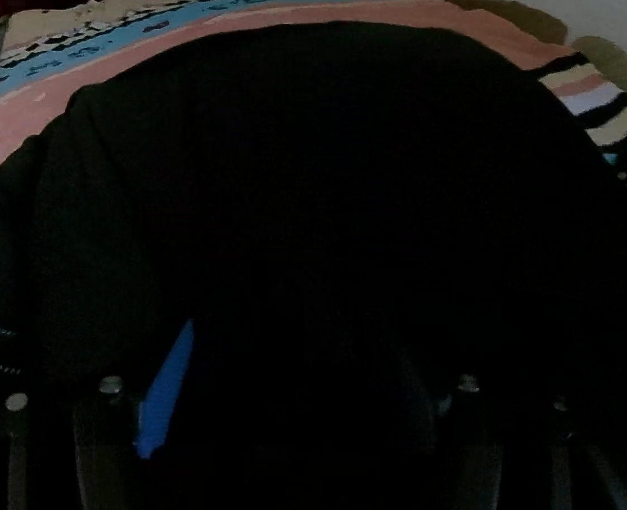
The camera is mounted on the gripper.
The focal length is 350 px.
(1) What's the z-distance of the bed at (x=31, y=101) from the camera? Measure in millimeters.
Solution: Around 428 millimeters
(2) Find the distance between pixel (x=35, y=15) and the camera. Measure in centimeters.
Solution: Around 70.7 centimeters
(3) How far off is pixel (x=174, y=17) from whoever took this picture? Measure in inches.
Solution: Around 29.1 inches
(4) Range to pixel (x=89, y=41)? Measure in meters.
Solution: Around 0.673 meters
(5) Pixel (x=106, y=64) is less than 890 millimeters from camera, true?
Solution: Yes
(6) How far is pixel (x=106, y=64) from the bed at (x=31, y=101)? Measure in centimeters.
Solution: Around 17.5 centimeters
